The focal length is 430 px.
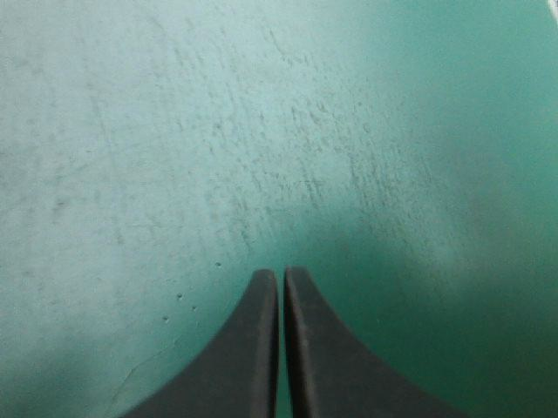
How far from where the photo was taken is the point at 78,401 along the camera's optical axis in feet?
0.639

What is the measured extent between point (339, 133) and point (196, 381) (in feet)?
0.997

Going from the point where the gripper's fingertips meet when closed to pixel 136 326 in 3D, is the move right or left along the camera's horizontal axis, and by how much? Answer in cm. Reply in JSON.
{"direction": "left", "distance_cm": 7.2}

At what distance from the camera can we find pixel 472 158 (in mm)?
455

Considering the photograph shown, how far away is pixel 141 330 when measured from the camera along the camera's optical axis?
0.220 metres

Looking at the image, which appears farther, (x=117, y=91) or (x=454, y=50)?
(x=454, y=50)

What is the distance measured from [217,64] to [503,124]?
380 millimetres

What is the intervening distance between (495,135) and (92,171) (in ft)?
1.459

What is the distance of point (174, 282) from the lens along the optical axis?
238 mm

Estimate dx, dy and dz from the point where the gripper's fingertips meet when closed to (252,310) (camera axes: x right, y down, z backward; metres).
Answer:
(-0.007, -0.005, 0.028)

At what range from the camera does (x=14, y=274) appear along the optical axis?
7.81 inches

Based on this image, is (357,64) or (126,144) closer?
(126,144)

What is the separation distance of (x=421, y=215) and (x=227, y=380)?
33.7 centimetres

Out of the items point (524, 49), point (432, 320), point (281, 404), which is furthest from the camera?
point (524, 49)

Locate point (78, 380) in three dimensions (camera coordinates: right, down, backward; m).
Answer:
(-0.089, 0.087, -0.197)

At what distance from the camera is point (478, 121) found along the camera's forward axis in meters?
0.489

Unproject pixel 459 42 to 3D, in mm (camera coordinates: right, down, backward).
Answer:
(224, -178, -530)

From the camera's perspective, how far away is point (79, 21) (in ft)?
0.857

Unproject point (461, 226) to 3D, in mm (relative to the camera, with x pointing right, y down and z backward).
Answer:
(173, 37, -404)

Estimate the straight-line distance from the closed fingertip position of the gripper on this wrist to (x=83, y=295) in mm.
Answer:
133

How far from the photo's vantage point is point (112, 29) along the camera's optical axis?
0.272 metres

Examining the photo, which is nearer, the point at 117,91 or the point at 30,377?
the point at 30,377

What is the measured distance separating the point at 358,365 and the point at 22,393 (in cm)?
17.5

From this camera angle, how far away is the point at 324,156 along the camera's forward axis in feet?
1.103

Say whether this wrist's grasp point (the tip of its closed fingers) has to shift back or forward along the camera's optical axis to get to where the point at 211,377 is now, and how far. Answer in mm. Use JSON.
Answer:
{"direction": "back", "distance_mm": 51}

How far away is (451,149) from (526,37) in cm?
35.1

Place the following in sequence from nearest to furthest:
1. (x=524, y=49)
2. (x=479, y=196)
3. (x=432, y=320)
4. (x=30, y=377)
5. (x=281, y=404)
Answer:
(x=30, y=377) < (x=281, y=404) < (x=432, y=320) < (x=479, y=196) < (x=524, y=49)
